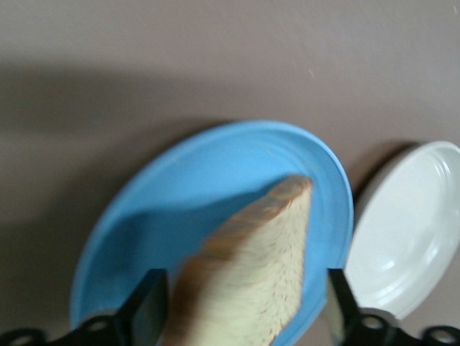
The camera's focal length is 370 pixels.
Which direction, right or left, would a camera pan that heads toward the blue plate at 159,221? Left.
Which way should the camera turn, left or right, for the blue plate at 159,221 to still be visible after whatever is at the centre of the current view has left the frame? Left.
